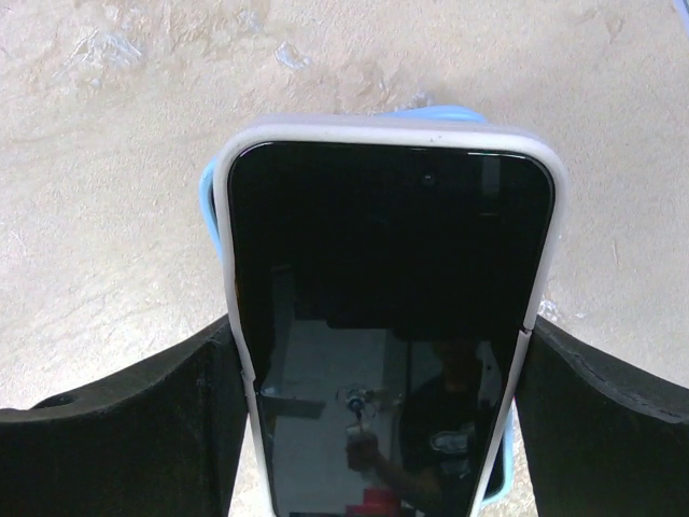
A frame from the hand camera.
Is the separation between the phone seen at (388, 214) and the tool tip below 80 millimeters?
Answer:
Yes.
